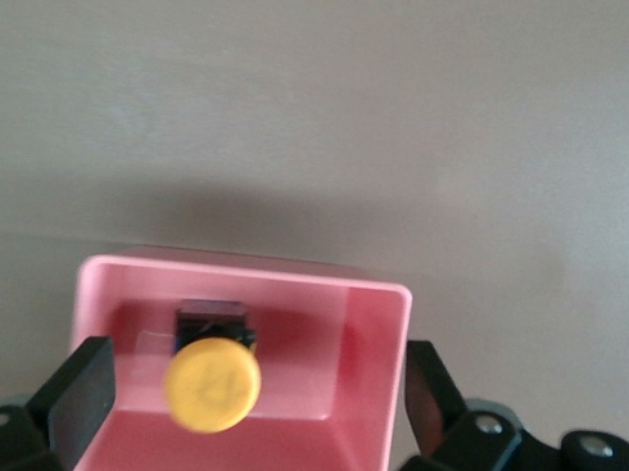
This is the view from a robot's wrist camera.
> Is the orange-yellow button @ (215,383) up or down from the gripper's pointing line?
down
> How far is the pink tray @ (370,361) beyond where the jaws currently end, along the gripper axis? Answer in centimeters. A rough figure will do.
9 cm
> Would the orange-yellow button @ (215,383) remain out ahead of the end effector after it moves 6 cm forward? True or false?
false
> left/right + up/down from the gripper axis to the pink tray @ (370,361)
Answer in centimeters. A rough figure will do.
right: 5 cm and down: 5 cm
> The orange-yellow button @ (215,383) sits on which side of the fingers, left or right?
left
